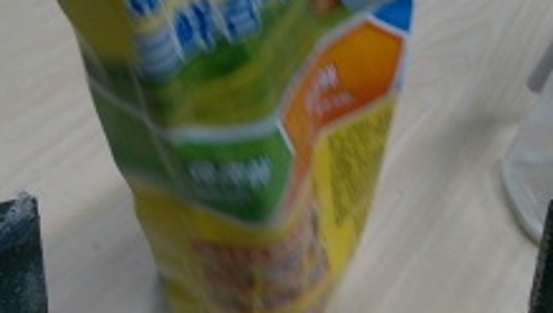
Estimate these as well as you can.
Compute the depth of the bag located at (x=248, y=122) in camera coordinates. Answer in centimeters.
The camera is 11.2 cm from the bag located at (x=248, y=122).
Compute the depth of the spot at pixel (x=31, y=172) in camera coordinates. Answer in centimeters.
The camera is 26.8 cm from the spot at pixel (x=31, y=172).
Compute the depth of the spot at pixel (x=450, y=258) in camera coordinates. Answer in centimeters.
The camera is 26.1 cm from the spot at pixel (x=450, y=258).
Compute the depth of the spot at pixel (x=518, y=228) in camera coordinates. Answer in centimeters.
The camera is 28.1 cm from the spot at pixel (x=518, y=228).
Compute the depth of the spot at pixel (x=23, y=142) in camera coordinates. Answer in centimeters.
The camera is 28.3 cm from the spot at pixel (x=23, y=142).
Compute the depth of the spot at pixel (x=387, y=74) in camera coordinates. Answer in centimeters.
The camera is 16.6 cm from the spot at pixel (x=387, y=74).
